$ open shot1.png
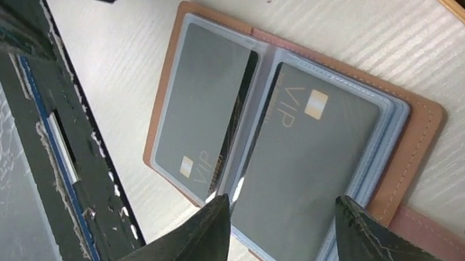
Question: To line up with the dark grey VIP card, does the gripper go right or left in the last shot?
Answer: right

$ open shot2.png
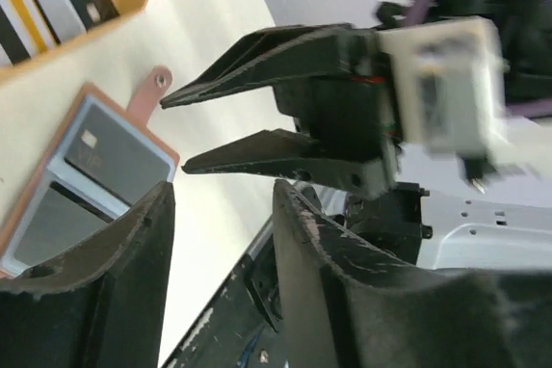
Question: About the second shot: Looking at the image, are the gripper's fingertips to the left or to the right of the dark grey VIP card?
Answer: right

